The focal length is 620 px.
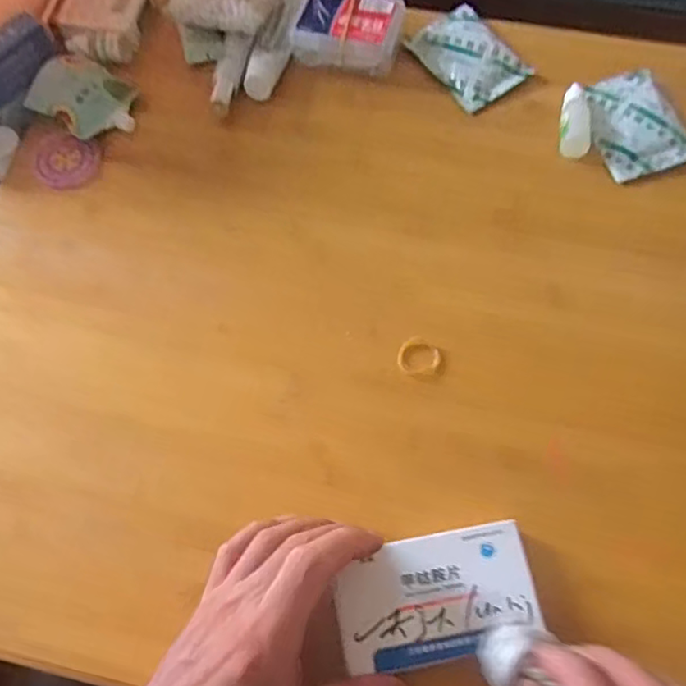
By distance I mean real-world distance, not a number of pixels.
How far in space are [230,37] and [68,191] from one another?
19.3 centimetres

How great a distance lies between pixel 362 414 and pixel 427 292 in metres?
0.108

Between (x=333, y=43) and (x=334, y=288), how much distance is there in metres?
0.222

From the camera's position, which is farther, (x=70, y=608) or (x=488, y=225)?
(x=488, y=225)

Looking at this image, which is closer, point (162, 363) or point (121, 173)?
point (162, 363)

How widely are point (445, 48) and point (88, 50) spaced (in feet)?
0.999

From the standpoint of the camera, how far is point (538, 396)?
41.6 centimetres

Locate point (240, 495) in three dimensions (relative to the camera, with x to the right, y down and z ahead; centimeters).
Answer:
(-6.7, 10.2, 39.7)

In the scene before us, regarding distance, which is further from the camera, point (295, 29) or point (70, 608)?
point (295, 29)

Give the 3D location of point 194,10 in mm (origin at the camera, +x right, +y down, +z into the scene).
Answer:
(-121, -265, 567)

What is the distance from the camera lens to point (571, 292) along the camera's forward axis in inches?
17.85

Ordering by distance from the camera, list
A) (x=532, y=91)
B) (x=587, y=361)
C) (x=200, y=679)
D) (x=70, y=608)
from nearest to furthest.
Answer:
(x=200, y=679)
(x=70, y=608)
(x=587, y=361)
(x=532, y=91)

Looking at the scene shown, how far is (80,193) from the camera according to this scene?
1.708 ft

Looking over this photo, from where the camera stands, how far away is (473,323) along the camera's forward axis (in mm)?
448

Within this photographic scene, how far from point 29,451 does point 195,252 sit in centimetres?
18.5

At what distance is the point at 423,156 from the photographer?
0.523 meters

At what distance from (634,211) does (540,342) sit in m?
0.136

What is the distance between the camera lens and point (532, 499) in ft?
1.259

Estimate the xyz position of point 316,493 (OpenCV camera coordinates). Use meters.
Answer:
(-0.017, 0.101, 0.393)

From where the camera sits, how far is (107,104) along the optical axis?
0.553 meters

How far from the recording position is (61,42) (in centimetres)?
60.3

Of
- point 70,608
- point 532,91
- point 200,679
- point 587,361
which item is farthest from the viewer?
point 532,91

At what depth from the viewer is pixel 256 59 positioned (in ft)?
1.852
